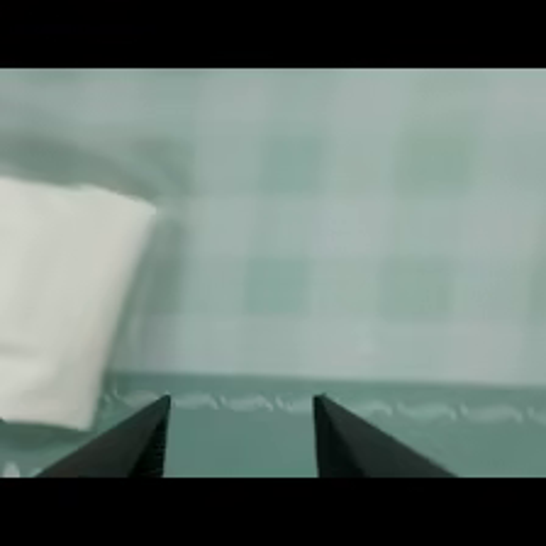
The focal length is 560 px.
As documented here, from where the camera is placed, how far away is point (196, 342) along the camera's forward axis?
0.348 metres

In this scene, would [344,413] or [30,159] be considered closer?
[344,413]

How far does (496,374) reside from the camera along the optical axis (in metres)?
0.310

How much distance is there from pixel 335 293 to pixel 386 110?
0.109m

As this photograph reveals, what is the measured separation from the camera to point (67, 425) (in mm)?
361

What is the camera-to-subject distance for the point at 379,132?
1.057 feet

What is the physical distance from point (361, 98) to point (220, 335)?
0.532ft

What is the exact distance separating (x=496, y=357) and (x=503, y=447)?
0.051 meters

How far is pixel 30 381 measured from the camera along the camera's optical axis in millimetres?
354

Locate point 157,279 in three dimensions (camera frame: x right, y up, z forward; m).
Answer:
(-0.050, 0.016, 0.352)

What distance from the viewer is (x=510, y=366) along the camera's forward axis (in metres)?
0.308

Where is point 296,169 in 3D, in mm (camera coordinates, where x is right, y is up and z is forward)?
(35, 81, 332)

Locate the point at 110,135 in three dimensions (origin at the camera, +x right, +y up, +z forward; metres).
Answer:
(-0.081, 0.109, 0.358)

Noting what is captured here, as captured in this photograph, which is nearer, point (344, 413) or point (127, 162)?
point (344, 413)

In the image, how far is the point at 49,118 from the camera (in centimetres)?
36.7

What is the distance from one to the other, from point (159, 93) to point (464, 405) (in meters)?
0.261

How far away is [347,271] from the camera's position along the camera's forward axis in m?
0.326

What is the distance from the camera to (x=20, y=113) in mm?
371

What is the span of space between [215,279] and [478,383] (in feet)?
0.534

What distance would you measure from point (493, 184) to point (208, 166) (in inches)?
6.44
